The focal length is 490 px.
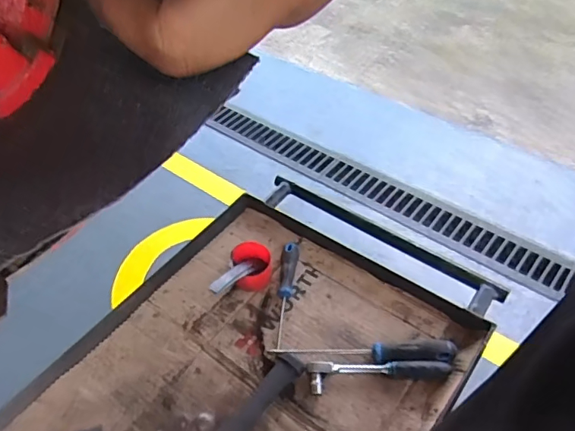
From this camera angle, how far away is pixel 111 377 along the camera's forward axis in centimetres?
69.1

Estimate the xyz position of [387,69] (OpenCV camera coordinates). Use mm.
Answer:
(520, -764, 2560)

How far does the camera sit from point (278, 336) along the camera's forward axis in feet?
2.366

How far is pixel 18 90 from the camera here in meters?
0.142

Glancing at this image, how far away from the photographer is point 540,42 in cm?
242.8

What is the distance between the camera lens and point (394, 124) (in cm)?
222.9

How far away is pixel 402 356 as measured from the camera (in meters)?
0.661

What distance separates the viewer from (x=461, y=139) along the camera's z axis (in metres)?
2.084

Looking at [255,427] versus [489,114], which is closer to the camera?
[255,427]

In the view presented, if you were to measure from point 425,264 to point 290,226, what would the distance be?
9.03 inches

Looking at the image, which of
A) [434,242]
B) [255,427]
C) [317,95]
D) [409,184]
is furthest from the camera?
[317,95]

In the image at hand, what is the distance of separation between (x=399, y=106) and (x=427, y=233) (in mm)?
764

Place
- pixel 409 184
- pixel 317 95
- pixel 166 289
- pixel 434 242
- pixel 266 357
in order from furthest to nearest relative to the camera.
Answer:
pixel 317 95 > pixel 409 184 > pixel 434 242 > pixel 166 289 > pixel 266 357

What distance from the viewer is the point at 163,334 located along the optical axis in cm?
73.0

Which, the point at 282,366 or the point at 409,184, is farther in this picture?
the point at 409,184

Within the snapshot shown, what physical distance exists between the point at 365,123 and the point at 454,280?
5.247ft

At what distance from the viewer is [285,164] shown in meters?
2.097

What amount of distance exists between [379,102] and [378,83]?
16.9 cm

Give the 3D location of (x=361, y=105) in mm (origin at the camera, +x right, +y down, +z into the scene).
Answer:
(358, -537, 2378)

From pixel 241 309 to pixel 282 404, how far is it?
16.3 centimetres

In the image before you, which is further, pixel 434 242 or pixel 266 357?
pixel 434 242

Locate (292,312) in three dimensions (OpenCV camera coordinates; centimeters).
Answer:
(0.7, 14.8, 74.5)

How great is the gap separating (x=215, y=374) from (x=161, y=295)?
15.8 cm
